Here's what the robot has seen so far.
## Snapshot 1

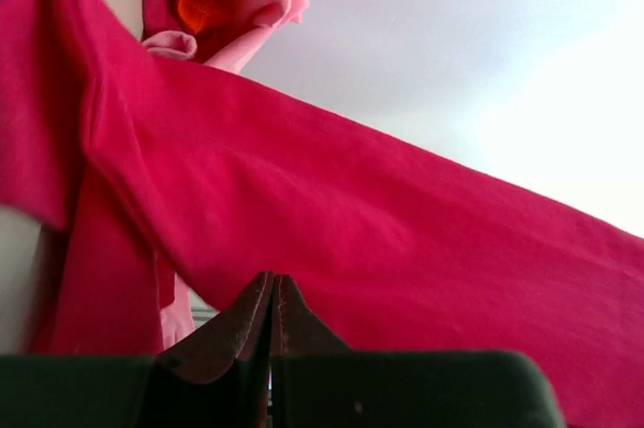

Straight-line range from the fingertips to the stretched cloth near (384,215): 71 millimetres.
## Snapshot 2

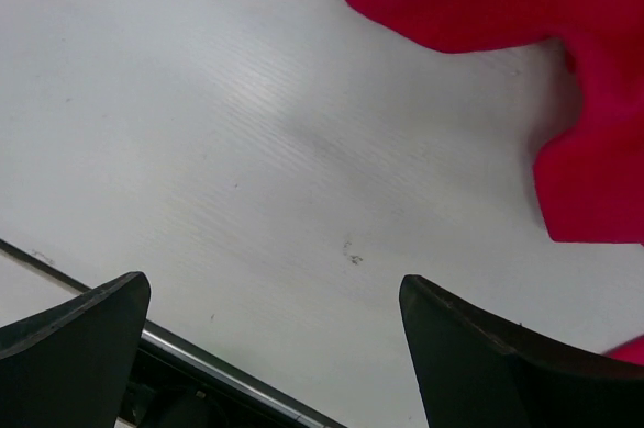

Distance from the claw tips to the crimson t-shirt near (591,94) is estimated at 152 millimetres.
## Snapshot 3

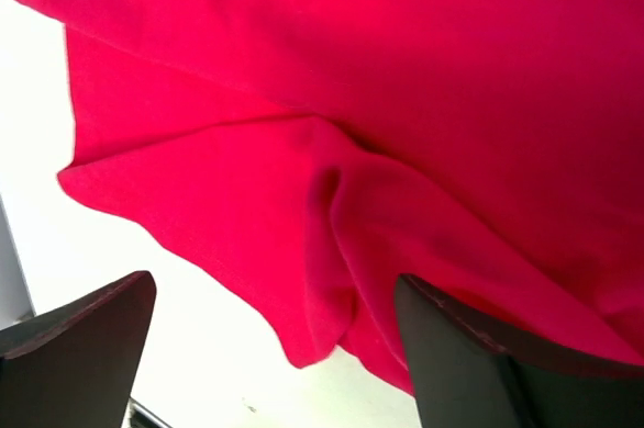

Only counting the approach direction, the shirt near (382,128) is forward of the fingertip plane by 59 millimetres.
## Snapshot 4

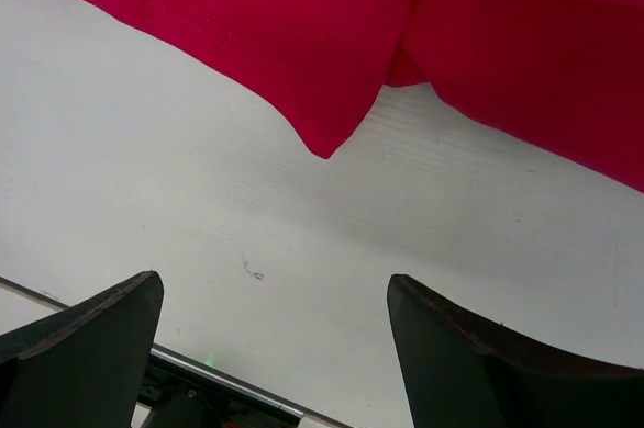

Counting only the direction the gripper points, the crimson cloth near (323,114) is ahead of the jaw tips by 83 millimetres.
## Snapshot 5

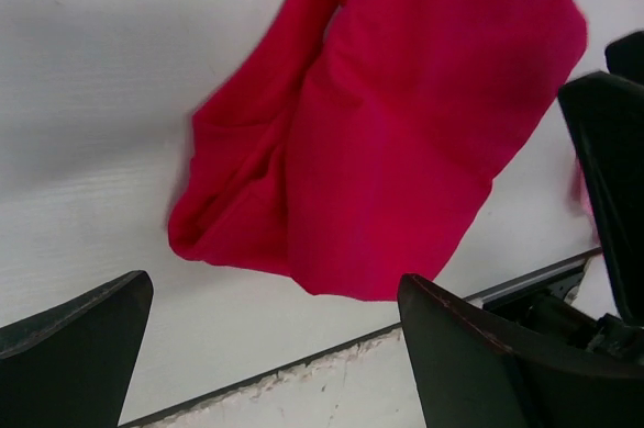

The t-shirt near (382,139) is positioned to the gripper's right.
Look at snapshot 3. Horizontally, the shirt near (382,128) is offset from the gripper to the right.
